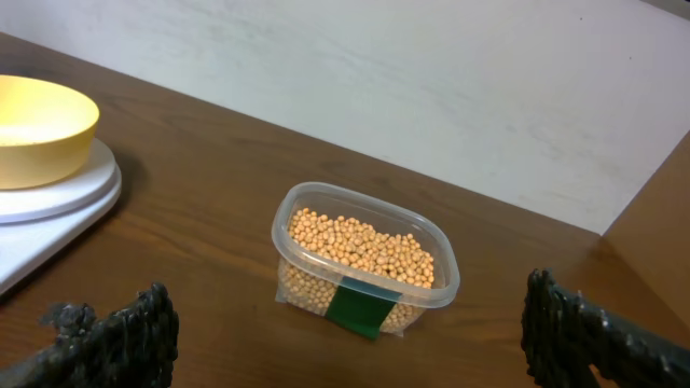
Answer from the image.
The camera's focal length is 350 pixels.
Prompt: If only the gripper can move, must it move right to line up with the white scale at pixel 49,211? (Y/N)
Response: N

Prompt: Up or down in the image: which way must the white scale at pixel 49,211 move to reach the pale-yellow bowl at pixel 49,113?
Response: up

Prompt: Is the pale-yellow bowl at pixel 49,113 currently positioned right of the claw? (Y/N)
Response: N

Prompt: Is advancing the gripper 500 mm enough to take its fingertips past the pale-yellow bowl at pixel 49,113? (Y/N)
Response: Y

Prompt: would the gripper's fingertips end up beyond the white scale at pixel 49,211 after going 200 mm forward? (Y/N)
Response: Y

